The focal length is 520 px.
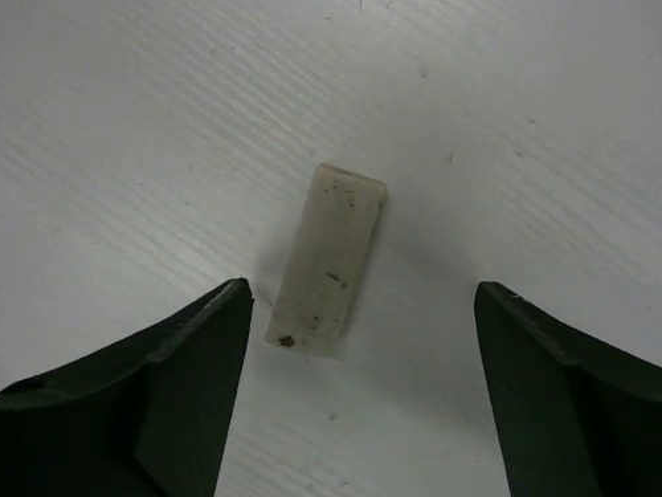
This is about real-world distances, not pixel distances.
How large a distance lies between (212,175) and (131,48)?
0.042 metres

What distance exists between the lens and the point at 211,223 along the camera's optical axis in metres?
0.157

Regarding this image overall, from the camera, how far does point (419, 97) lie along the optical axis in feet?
0.468

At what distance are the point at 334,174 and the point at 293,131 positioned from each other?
0.020 meters

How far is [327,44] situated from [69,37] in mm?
74

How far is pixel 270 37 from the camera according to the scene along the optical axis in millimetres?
143

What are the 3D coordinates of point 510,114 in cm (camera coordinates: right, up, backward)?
(5.0, 3.7, -14.1)

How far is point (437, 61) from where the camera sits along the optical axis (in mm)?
140

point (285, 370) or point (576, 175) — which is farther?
point (285, 370)

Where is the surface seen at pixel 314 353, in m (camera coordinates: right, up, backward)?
(-0.005, -0.030, -0.154)

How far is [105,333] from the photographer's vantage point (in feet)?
0.557

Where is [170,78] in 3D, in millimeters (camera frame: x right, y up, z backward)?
(-46, 48, -148)

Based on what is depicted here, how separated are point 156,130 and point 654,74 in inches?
5.54

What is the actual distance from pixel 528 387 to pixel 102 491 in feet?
0.241

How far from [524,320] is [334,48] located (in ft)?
0.288

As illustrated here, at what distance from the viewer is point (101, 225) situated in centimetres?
16.1

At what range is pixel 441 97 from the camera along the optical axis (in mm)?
142

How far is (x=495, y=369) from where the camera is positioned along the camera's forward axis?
12.5 cm

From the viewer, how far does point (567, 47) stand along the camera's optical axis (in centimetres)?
13.5

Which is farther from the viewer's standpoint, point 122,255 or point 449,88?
point 122,255

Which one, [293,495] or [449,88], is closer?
[449,88]
